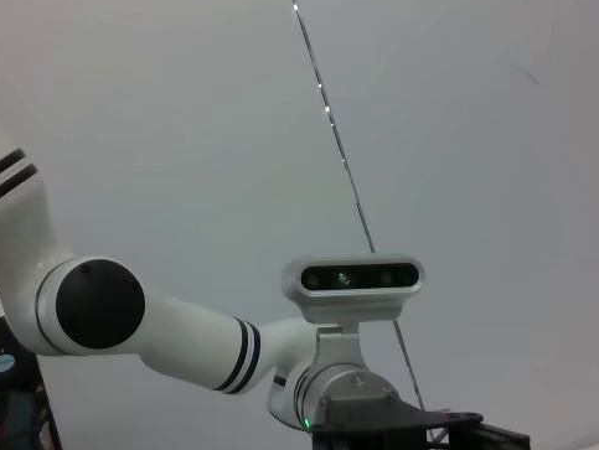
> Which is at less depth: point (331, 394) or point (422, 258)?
point (331, 394)
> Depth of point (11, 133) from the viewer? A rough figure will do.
0.82 metres
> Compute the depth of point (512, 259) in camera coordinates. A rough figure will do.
0.85 metres
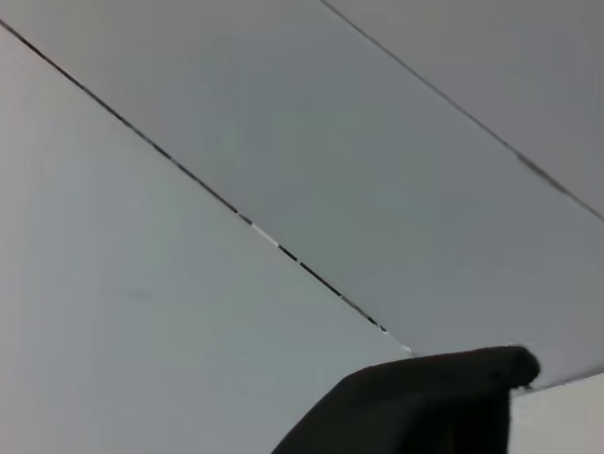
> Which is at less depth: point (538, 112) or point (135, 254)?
point (538, 112)
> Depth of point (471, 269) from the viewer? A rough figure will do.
0.69 metres
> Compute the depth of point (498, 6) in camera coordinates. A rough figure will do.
0.50 metres
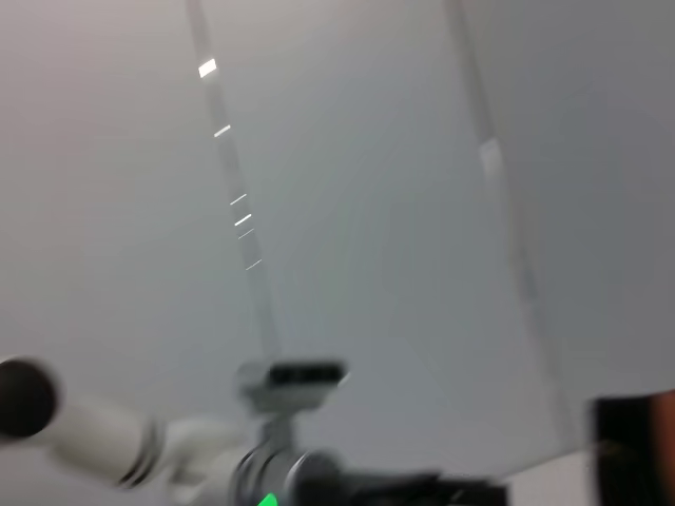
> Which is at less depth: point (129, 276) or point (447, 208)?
point (129, 276)
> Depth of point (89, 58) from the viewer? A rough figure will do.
0.86 metres
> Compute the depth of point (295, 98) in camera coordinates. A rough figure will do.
0.94 metres
